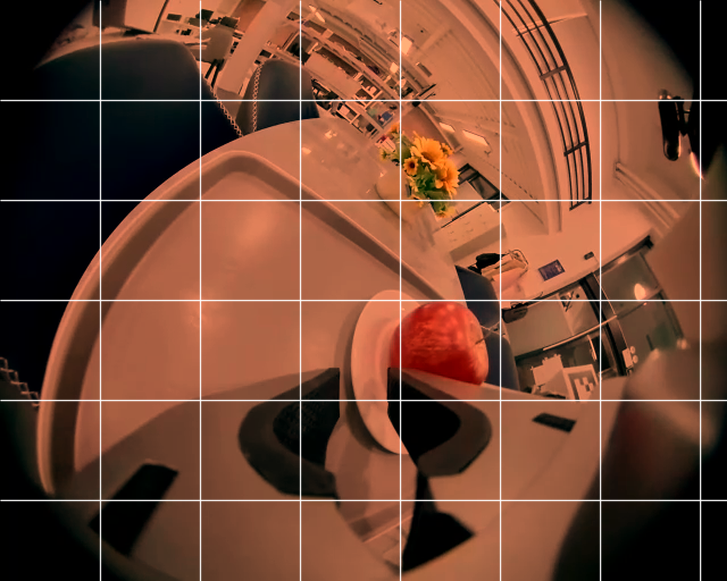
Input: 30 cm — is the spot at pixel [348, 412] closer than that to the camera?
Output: yes
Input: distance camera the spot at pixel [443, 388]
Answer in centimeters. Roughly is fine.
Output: 7 cm
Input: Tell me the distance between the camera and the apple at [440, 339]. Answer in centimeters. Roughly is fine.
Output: 11 cm
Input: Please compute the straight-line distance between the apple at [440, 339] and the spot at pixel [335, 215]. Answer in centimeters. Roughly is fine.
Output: 15 cm
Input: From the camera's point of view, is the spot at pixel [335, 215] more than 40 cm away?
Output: no
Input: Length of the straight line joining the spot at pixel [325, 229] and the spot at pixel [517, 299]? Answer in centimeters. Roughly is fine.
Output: 348 cm
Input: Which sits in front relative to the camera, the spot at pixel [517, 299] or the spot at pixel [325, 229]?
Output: the spot at pixel [325, 229]
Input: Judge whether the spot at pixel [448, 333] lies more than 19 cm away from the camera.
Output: no
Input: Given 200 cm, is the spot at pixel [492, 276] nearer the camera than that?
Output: no
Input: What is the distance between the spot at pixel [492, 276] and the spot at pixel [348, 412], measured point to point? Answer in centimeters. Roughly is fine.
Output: 340 cm
